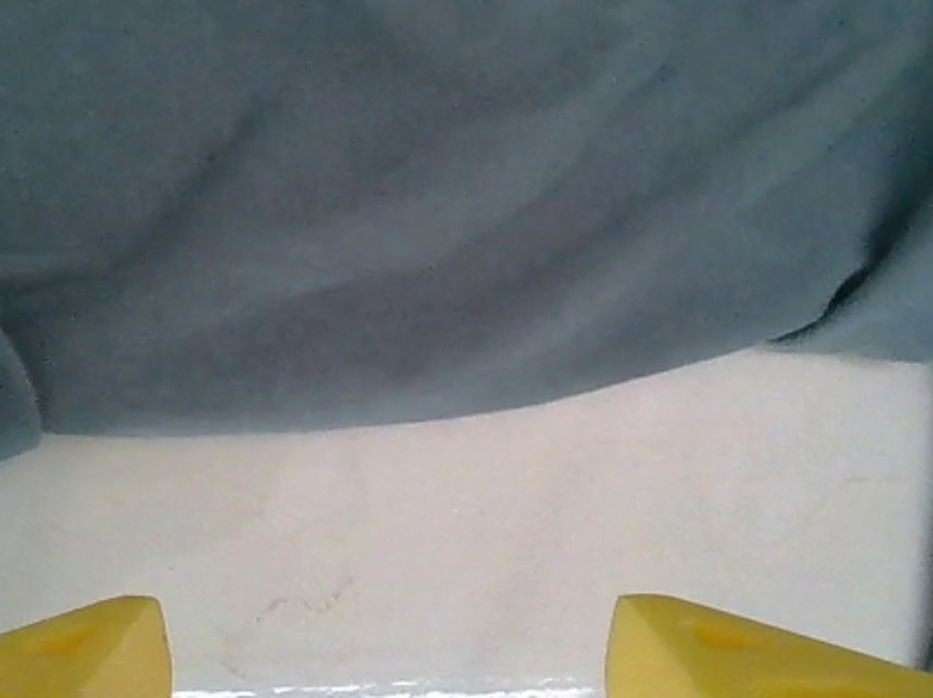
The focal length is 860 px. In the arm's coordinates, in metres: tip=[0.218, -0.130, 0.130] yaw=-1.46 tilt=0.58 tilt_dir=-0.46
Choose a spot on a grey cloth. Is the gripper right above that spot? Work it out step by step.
Grey cloth: at (192, 116)
Going straight down, the gripper lands at: (227, 487)
Error right in the image ≈ -0.007 m
Error up in the image ≈ 0.086 m
Image right, in the arm's axes = (cos(yaw), sin(yaw)) = (cos(-1.46), sin(-1.46)) = (0.111, -0.994)
Image up, in the arm's axes = (-sin(yaw), cos(yaw)) = (0.994, 0.111)
Move = error right · image right + error up · image up = -0.007 · (0.111, -0.994) + 0.086 · (0.994, 0.111) = (0.085, 0.017) m
Target = tip + move = (0.218, -0.130) + (0.085, 0.017) = (0.303, -0.113) m
Distance to move = √(0.085² + 0.017²) = 0.087 m
Lined up (within 0.02 m)? 0.087 ≥ 0.02, so no
